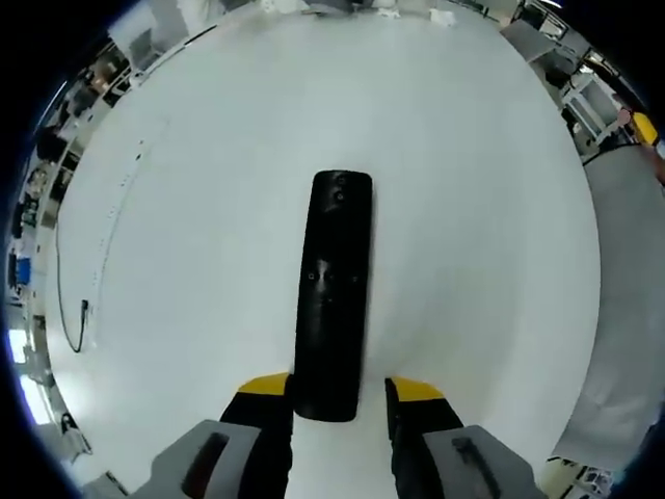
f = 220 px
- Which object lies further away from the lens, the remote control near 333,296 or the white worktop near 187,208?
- the white worktop
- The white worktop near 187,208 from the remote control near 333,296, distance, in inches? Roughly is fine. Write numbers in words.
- six inches
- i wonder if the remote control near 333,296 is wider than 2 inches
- no
